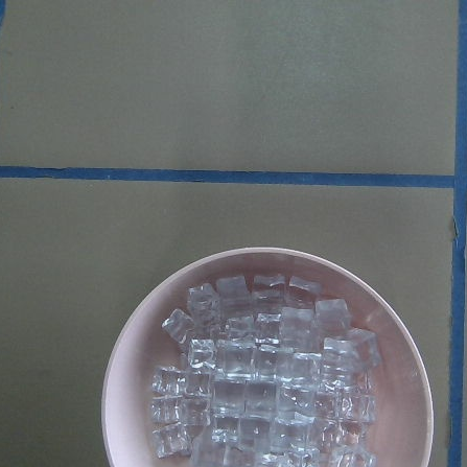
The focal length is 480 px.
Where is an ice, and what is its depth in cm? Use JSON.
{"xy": [171, 439], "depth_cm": 34.9}
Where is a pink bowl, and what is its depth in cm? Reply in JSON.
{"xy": [401, 434], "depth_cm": 31.8}
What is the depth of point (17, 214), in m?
0.425
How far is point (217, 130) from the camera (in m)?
0.410
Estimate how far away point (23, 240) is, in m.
0.423
